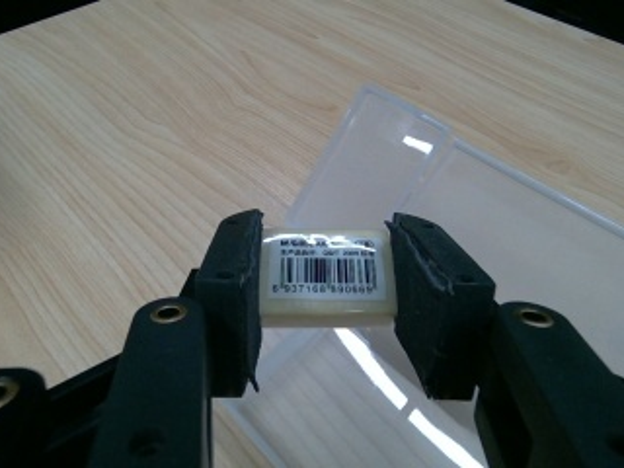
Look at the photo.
Distance of the spot at pixel (x=273, y=357) from the lens?

17.9 centimetres

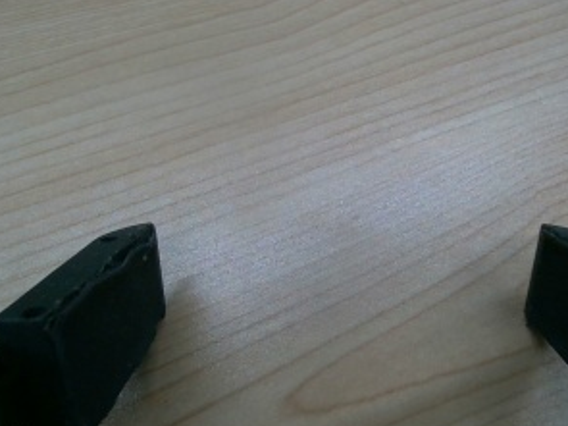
Distance of the spot at pixel (x=499, y=170) from the lens?

11.9 centimetres

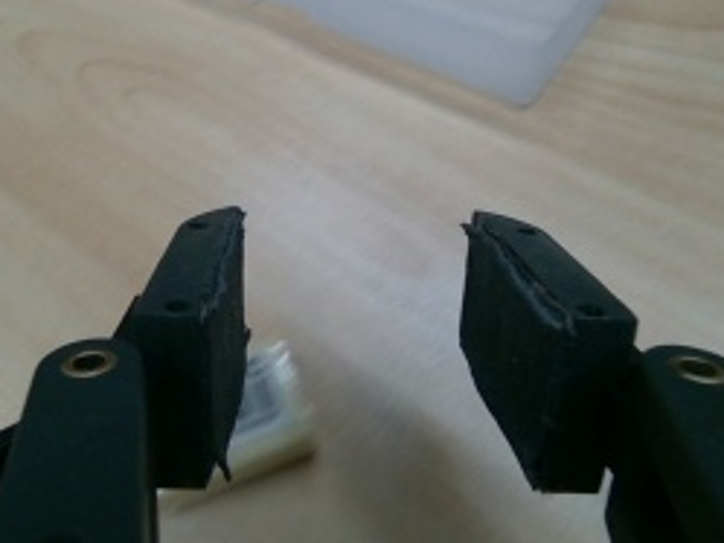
Distance of the spot at pixel (x=676, y=166) from the lens?

16.1 centimetres

